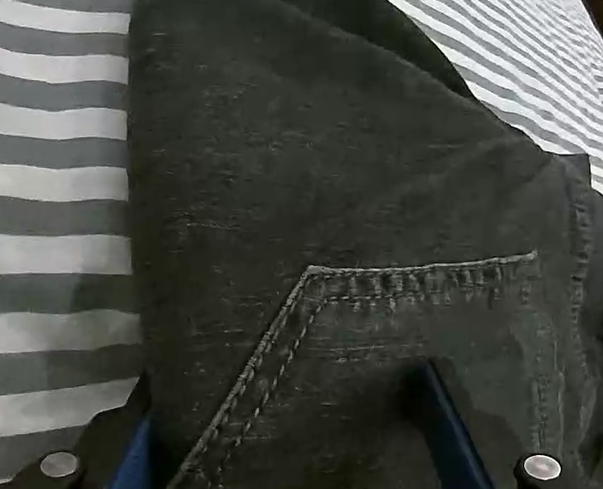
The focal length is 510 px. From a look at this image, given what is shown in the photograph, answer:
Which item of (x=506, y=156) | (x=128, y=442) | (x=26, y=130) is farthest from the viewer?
(x=506, y=156)

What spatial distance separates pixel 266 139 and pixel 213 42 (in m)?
0.031

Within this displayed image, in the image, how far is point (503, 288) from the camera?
148mm

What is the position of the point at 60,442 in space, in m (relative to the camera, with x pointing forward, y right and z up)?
(0.088, -0.048, -0.040)

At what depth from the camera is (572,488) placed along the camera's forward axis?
0.067 meters

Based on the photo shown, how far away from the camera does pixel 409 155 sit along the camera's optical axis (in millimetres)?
145

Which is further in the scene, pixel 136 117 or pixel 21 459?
pixel 136 117

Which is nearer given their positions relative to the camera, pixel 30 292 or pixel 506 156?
pixel 30 292

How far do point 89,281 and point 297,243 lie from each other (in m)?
0.049

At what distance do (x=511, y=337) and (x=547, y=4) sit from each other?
0.481 metres

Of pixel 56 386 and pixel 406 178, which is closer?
pixel 56 386

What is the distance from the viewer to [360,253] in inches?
4.96

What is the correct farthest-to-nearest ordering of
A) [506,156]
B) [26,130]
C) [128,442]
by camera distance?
[506,156] → [26,130] → [128,442]

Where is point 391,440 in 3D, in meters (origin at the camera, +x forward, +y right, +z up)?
(0.114, 0.021, -0.047)

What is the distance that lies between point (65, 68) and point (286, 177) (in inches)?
2.51

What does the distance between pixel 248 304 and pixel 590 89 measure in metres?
0.499

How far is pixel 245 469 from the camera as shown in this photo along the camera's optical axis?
3.93 inches

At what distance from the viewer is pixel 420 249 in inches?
5.34

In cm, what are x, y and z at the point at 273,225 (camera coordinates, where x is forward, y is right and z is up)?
(11.9, -0.7, 0.5)

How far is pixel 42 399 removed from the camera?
89mm

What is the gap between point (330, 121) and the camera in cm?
13.6

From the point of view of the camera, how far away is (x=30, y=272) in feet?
0.310
